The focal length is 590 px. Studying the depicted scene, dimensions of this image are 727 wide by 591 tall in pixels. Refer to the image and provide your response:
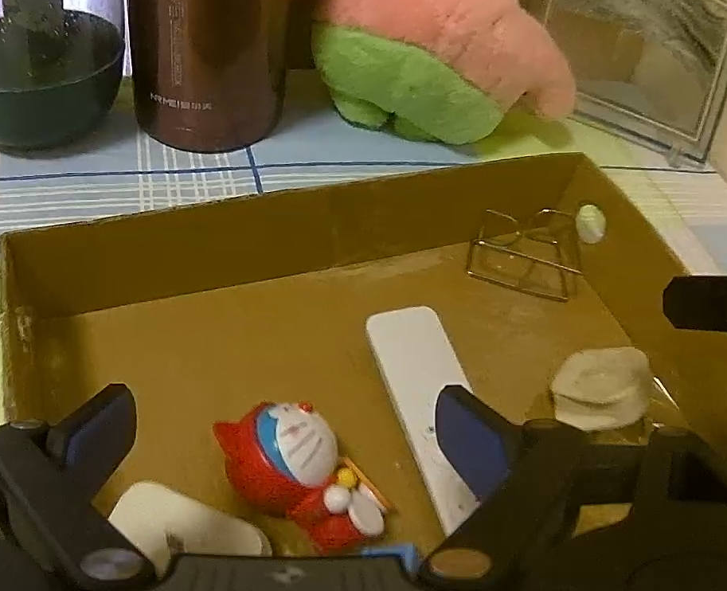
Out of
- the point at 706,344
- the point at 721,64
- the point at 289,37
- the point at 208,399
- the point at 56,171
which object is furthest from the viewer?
the point at 721,64

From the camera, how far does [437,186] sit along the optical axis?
0.317 m

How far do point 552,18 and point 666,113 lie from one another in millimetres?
140

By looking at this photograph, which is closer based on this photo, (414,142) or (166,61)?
(166,61)

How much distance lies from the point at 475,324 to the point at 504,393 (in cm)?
4.5

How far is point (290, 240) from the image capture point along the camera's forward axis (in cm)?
29.8

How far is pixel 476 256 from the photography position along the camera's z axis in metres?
0.361

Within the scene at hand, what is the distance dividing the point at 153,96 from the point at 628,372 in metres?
0.327

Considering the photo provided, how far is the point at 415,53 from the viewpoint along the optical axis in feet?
1.184

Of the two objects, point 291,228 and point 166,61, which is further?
point 166,61

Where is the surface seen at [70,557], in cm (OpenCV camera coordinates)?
(-3.3, 3.2, 5.9)

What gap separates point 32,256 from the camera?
232mm

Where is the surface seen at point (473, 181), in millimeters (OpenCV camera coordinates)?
(62, -63, 326)

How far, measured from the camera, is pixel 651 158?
499 millimetres

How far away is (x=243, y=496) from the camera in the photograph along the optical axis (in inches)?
8.40

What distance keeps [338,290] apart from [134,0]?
0.713 ft

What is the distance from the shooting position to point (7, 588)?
5.0 centimetres

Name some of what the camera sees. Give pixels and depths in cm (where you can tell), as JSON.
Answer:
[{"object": "wire stand", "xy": [527, 250]}, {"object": "glass teapot", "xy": [33, 23]}, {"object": "white remote", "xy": [420, 381], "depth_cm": 27.2}, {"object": "shallow cardboard box", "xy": [224, 254], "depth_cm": 28.6}]
